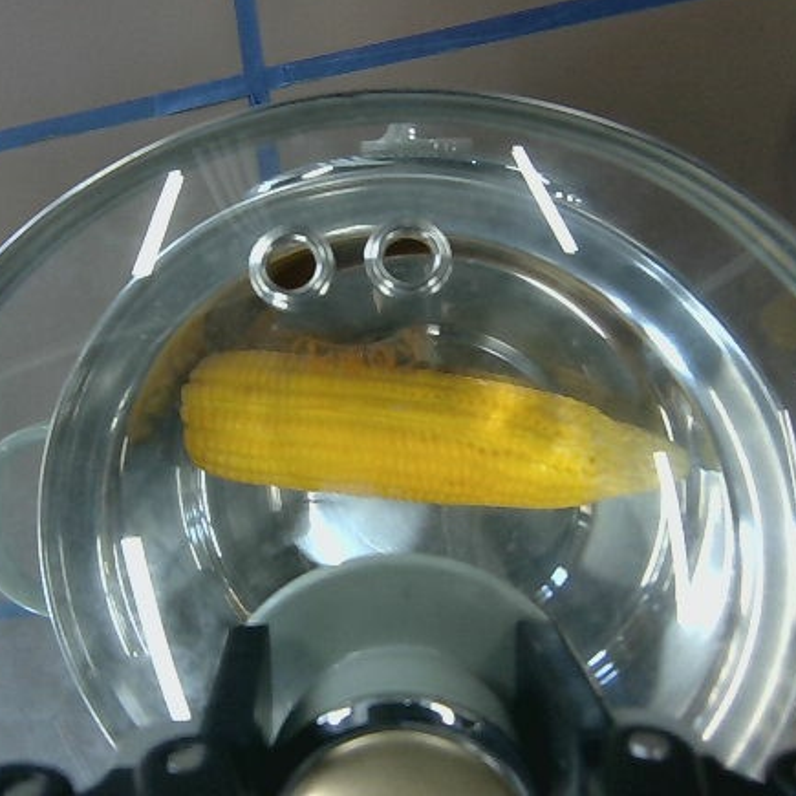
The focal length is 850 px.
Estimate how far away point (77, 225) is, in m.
0.21
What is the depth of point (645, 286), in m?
0.22
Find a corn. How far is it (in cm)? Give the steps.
Pixel: (310, 421)
Edges: (182, 409), (683, 459)
Span in pixels = √((683 - 182)² + (459 - 409)²) = 503 px
Real span ≈ 15.1 cm
Distance = focal length · real span / span in pixels = 850 · 15.1 / 503 = 25.5 cm
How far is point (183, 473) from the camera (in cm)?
27.0
